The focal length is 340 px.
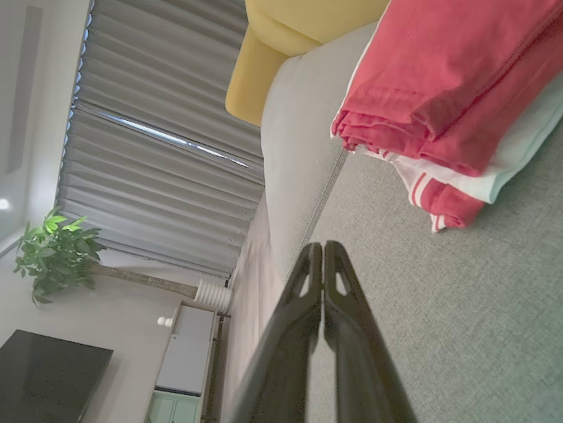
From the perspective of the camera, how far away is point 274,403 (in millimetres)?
57

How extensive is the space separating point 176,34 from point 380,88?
12.193 ft

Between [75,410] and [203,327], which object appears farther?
[203,327]

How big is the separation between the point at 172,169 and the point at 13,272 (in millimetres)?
1722

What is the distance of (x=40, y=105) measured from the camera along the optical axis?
346.8 centimetres

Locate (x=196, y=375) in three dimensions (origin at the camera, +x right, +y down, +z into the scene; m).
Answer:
(-0.621, 1.206, 2.499)

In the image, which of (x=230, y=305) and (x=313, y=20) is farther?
(x=230, y=305)

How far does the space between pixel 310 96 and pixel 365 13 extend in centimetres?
21.9

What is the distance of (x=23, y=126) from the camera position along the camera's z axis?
3396 mm

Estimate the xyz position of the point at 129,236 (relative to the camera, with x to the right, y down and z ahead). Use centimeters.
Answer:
(-172.9, 29.3, 407.5)

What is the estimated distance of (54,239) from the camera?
3.203 meters

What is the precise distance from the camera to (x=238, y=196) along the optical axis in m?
3.982

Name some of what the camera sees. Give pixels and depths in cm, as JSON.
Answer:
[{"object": "garment", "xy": [470, 68], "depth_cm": 13.4}]

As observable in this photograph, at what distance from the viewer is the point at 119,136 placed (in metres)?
3.683

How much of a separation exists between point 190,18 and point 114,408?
333.9cm

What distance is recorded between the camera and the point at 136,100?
356.5cm

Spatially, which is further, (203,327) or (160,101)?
(160,101)

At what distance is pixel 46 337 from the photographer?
8.893ft
